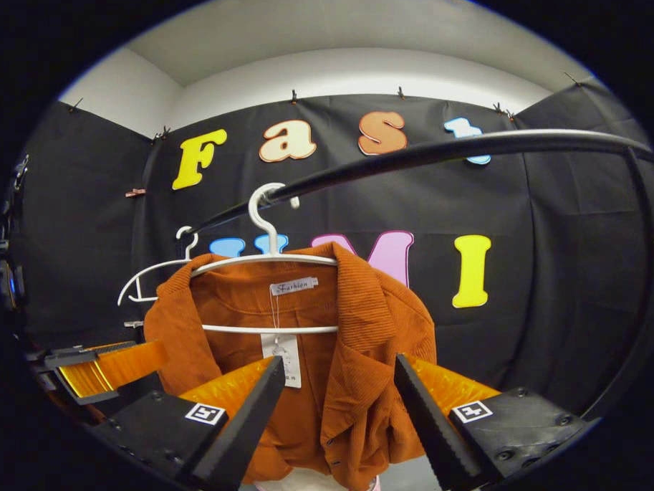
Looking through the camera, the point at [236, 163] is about 84.2 cm away.
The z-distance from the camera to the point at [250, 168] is 84.0 cm.
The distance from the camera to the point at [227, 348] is 26.5 cm.
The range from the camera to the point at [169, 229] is 83.8 cm.
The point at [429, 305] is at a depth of 72.0 cm.
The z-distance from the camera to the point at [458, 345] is 69.2 cm.
